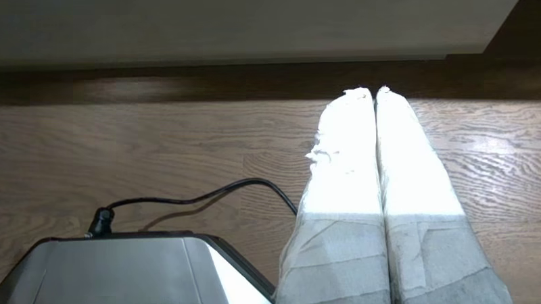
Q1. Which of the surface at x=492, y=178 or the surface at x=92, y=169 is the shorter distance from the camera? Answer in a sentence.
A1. The nearer one is the surface at x=492, y=178.

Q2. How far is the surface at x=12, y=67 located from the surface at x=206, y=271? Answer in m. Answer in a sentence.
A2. That's roughly 0.637 meters.

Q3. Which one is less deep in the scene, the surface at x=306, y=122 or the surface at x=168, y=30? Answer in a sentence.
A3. The surface at x=168, y=30 is nearer the lens.

